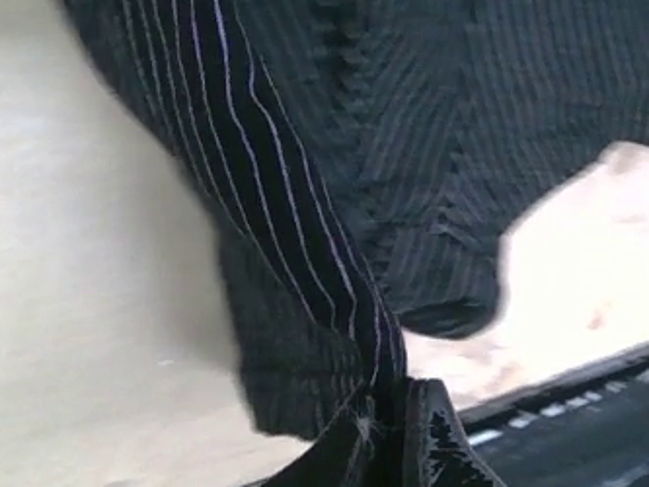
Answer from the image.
<question>i need the depth for pixel (612, 236)
(Unit: inches) Leave out the unit.</question>
<answer>14.4</answer>
<question>Work out how much farther pixel (193, 415) lies from the camera than pixel (90, 160) does. (Unit: inches) Leave out the unit.</question>
<answer>2.0</answer>
<question>What depth would a depth sensor at the camera report for pixel (390, 150)? (Unit: inches) Leave out the unit.</question>
<answer>11.3</answer>
<question>I'm wondering how far pixel (612, 236) is from pixel (90, 160). (Unit: inches) Leave out the unit.</question>
<answer>9.0</answer>
<question>how far pixel (577, 437) from pixel (193, 415)
(Unit: inches) Leave out the unit.</question>
<answer>8.1</answer>
<question>Can you see whether pixel (577, 437) or pixel (353, 57) is farther from the camera?</question>
<answer>pixel (577, 437)</answer>
<question>Find the distance between pixel (324, 12) and the camera. (Unit: inches) Leave out the unit.</question>
<answer>10.1</answer>
